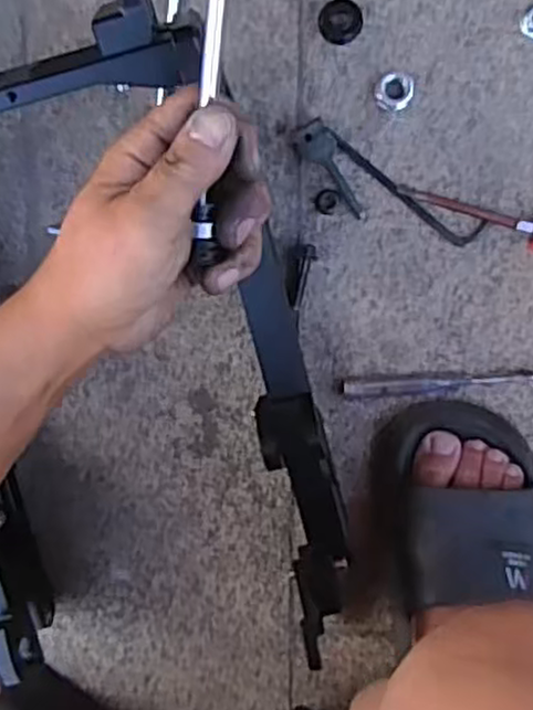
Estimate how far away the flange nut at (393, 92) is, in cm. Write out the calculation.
Edge pixels: (372, 92), (414, 92)
Real span ≈ 2.9 cm
Span in the image = 414 − 372 = 42 px
Focal length ≈ 800 px
Depth = focal length × real span ÷ span in the image = 800 × 2.9 ÷ 42 = 55.2 cm
